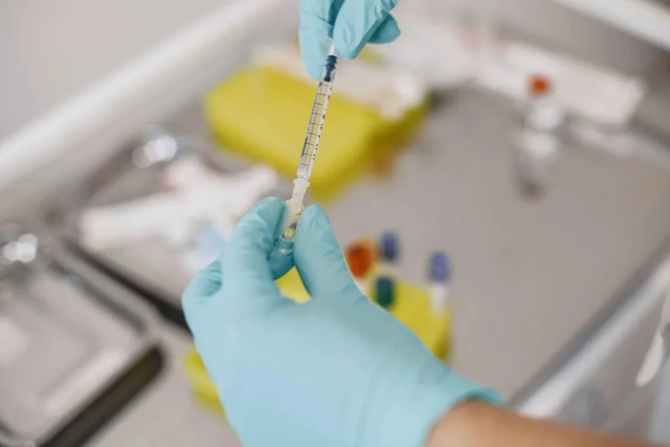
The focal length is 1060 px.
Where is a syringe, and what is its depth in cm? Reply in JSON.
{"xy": [307, 157], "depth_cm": 52.5}
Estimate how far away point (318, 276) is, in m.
0.483
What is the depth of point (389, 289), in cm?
60.5
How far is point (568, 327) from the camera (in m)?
0.639
